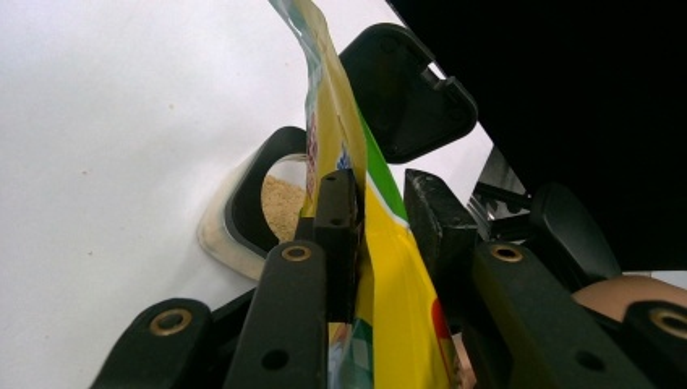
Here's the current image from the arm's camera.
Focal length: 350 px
**Question:** Where along the depth axis is pixel [167, 253], counting from the camera?
**Answer:** about 8.8 in

**Question:** Pixel [386, 201] and pixel [496, 284]: which of them is farther from the lens?
**Answer:** pixel [386, 201]

**Question:** Find how much deeper pixel [106, 21] is than pixel [512, 289] in this image.
**Answer:** about 6.8 in

